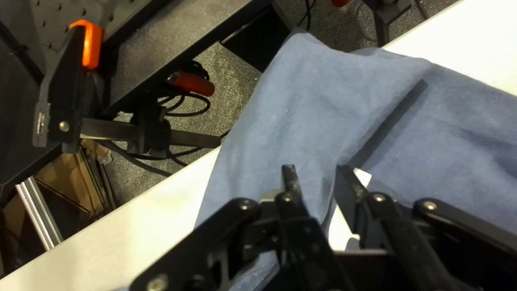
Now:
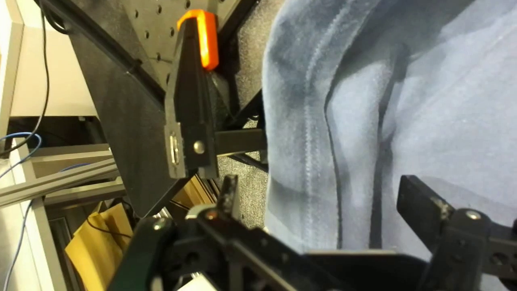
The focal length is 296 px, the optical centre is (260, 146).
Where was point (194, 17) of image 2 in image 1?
[83, 26]
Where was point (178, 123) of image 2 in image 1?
[48, 104]
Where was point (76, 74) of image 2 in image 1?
out of view
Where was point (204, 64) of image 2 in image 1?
[84, 64]
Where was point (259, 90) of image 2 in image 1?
[126, 94]
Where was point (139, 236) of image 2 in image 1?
on the gripper
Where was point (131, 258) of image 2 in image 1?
on the gripper
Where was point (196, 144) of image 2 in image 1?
[62, 123]
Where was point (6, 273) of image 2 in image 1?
out of view
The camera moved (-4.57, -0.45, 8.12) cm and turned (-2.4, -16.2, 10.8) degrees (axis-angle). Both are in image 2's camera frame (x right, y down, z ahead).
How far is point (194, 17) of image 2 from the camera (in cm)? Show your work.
In image 1: (83, 26)
Lens distortion: small
Without the rotation = (83, 26) rotated by (2.4, 16.2, -10.8) degrees = (163, 51)
Parallax in y = 51 - 17 = 34 px
Pixels from centre = 51 - 146 = -95 px
Depth = (focal length · move down - pixels from centre · move ahead) / parallax = (296 · (-0.45) - (-95) · 8.12) / 34 = (-133.2 - (-771.4)) / 34 = 638.2 / 34 = 18.8 cm
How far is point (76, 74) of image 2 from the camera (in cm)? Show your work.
In image 1: out of view, so can't triangulate
Depth ≈ 113.0 cm
